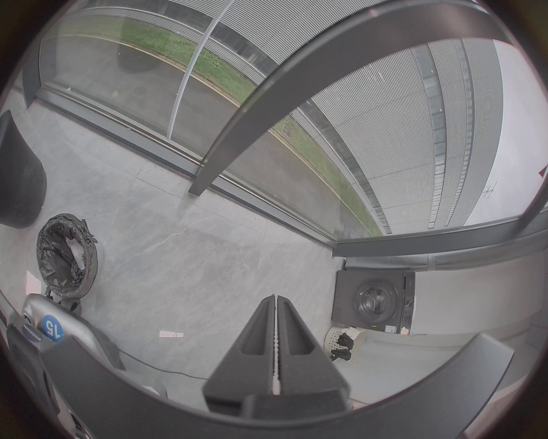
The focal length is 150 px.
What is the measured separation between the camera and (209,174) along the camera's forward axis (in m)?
0.510

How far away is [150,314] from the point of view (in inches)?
18.01

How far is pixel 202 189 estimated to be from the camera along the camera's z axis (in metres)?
0.633
